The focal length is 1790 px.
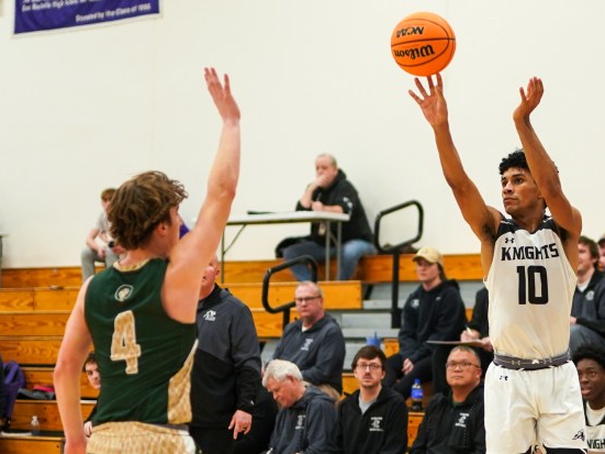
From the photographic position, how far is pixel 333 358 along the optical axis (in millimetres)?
15841

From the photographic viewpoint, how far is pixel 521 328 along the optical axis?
8989 mm

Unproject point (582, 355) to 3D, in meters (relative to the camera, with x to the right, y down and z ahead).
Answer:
(2.03, 0.93, 12.98)

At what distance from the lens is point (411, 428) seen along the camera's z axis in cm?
1573

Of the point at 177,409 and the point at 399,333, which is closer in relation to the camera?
the point at 177,409

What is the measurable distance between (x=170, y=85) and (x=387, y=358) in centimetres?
940

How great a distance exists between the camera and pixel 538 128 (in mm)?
20367

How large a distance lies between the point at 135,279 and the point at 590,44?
1501cm

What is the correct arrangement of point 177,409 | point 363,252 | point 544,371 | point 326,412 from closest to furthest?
point 177,409, point 544,371, point 326,412, point 363,252

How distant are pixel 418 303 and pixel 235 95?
7.95m

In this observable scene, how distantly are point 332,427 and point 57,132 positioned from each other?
12.8m

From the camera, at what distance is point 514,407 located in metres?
8.85

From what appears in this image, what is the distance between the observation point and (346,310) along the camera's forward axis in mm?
20160

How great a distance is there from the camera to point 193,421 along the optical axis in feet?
37.5

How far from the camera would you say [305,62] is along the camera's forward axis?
23757 millimetres

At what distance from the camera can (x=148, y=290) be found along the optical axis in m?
5.87

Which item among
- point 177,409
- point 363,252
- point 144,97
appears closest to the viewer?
point 177,409

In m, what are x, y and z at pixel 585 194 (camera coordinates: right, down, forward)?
(3.16, -0.37, 19.93)

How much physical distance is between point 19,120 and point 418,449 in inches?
573

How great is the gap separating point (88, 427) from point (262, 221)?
8161 millimetres

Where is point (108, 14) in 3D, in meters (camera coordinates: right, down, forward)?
(-2.86, -3.12, 26.37)

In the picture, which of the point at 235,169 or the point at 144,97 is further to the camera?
the point at 144,97

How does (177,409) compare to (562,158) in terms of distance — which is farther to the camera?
(562,158)
